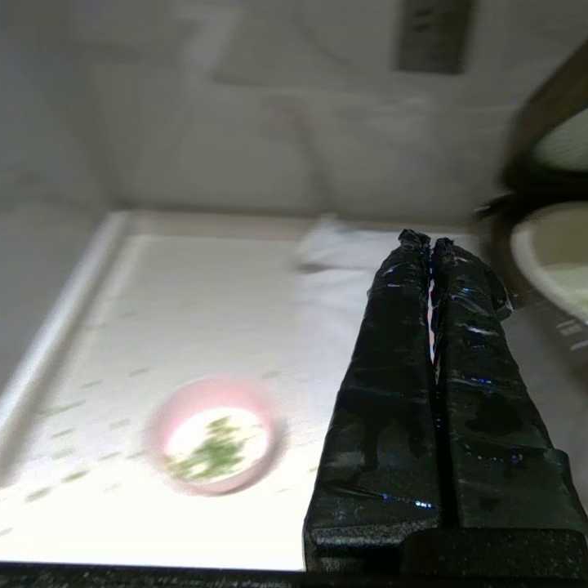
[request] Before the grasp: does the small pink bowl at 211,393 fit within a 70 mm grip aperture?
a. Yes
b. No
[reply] b.
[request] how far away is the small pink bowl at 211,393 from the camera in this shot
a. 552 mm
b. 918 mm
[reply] a.
